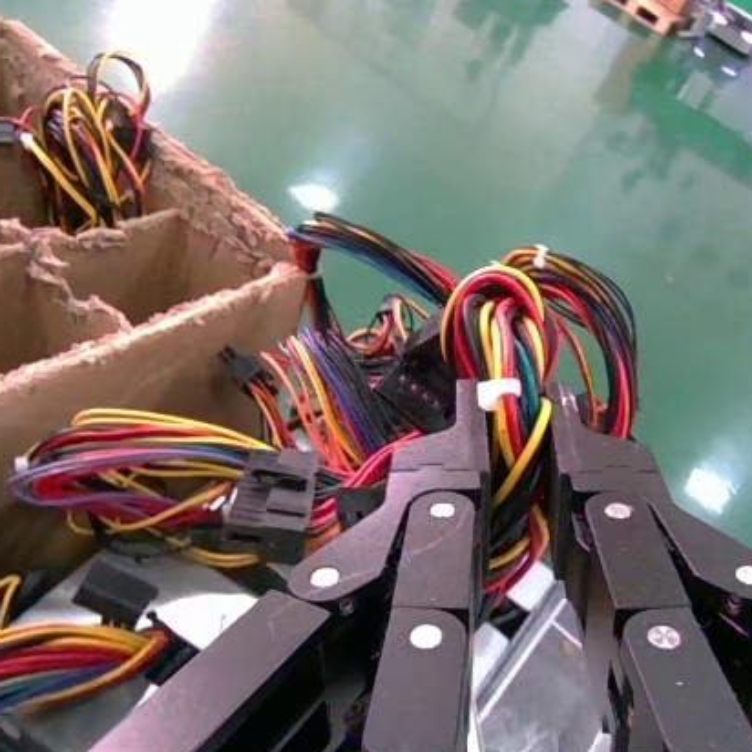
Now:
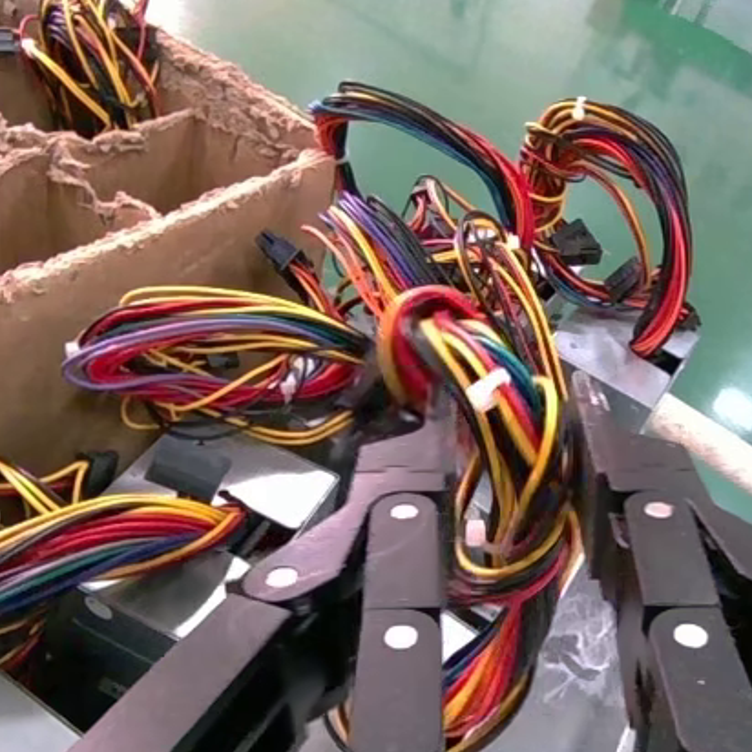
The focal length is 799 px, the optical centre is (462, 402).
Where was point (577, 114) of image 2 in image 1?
[538, 261]
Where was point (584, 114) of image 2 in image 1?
[545, 262]
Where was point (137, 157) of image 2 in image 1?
[118, 253]
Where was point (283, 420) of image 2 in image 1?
[219, 542]
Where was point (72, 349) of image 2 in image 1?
[20, 464]
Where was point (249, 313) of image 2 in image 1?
[195, 443]
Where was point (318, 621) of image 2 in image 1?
on the gripper
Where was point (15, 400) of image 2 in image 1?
out of view
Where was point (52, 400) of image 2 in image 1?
out of view
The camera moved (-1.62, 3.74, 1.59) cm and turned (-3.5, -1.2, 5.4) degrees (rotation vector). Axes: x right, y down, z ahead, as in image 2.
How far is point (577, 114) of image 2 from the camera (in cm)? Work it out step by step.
In image 1: (538, 261)
Lens distortion: small
Corrected for the turn = (538, 261) rotated by (3.5, 1.2, -5.4) degrees = (540, 202)
Disparity in y = 202 - 114 = 88 px
Pixels from centre = 202 - 402 = -200 px
Depth = (focal length * move down - pixels from centre * move ahead) / disparity = (799 * 3.74 - (-200) * 1.59) / 88 = (2988.26 - (-318)) / 88 = 3306.26 / 88 = 37.6 cm
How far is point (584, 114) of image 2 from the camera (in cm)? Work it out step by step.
In image 1: (545, 262)
Lens distortion: small
Corrected for the turn = (545, 262) rotated by (3.5, 1.2, -5.4) degrees = (547, 203)
Disparity in y = 203 - 114 = 89 px
Pixels from centre = 203 - 402 = -199 px
Depth = (focal length * move down - pixels from centre * move ahead) / disparity = (799 * 3.74 - (-199) * 1.59) / 89 = (2988.26 - (-316.41)) / 89 = 3304.67 / 89 = 37.1 cm
